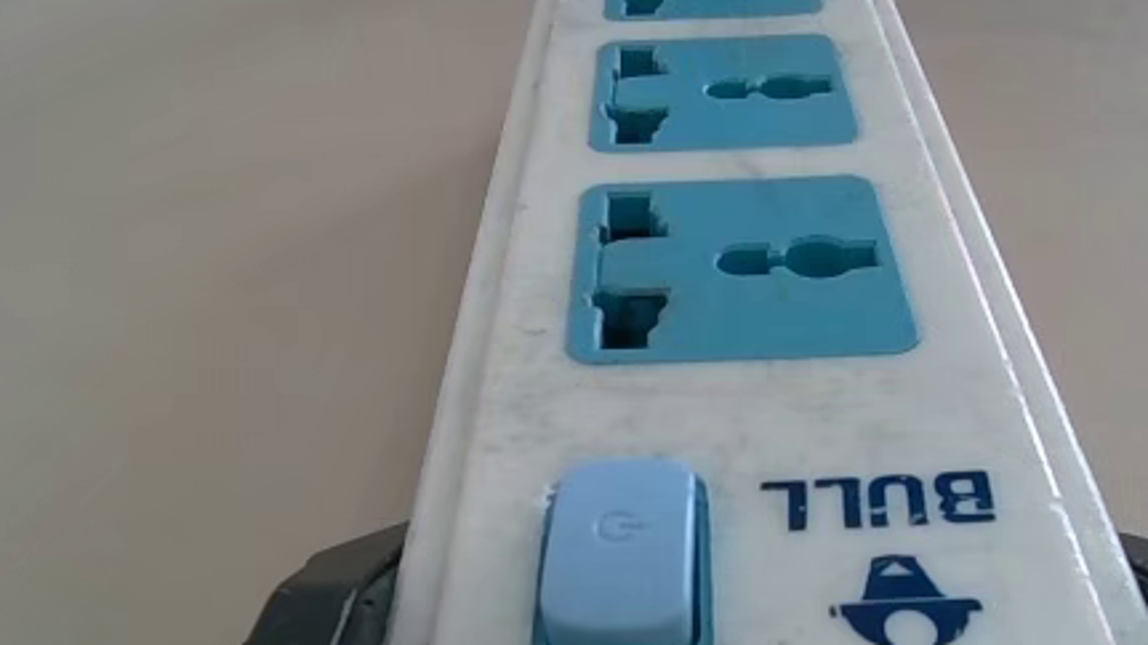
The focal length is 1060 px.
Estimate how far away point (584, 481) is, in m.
0.080
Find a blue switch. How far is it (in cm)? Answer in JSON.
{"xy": [624, 537], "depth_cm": 7.6}
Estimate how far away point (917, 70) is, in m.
0.138
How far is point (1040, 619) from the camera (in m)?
0.073
